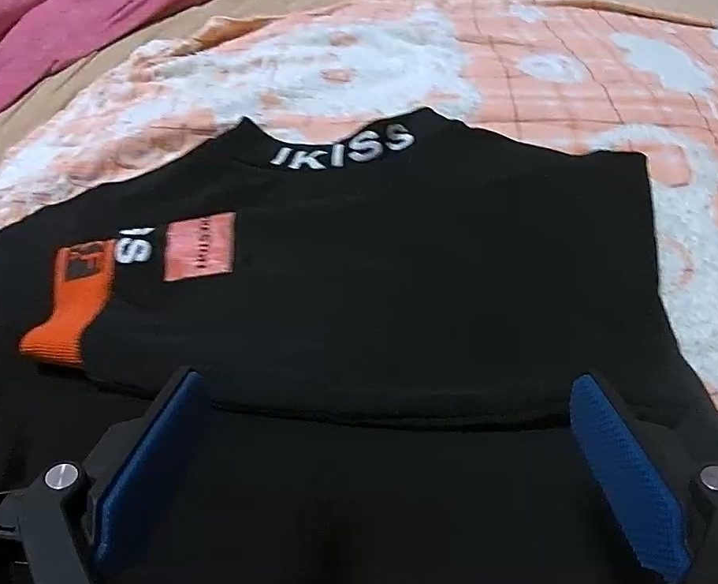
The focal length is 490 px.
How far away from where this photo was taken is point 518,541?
0.497 feet

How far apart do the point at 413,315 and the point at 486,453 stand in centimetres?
7.3

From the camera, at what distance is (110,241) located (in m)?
0.28

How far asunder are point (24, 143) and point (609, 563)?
2.116ft

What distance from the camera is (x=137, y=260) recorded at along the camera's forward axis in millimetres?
267

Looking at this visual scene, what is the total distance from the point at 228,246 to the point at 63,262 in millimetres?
119

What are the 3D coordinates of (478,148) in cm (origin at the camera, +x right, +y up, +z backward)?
(7.4, 8.9, -28.6)

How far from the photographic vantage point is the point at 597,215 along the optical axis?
0.23 meters

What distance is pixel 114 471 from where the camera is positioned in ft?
0.25

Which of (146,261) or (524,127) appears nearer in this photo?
(146,261)

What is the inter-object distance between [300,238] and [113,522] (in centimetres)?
20.9

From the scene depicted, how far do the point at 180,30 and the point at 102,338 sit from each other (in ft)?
2.04

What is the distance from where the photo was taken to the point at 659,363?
6.95 inches

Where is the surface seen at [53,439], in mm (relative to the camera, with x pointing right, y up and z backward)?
(-156, -78, -204)

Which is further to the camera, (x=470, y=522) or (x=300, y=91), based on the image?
(x=300, y=91)

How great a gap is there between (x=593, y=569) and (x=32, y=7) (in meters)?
1.17

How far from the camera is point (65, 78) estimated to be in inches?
25.60

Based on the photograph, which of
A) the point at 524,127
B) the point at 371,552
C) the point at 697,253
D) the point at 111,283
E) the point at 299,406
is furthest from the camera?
the point at 524,127

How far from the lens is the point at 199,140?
1.205 ft

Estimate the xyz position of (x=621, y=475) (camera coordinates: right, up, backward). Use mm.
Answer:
(52, -39, -83)

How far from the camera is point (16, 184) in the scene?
1.253ft

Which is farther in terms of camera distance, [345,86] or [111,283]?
[345,86]

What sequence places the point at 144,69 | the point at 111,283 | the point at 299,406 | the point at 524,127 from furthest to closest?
the point at 144,69, the point at 524,127, the point at 111,283, the point at 299,406
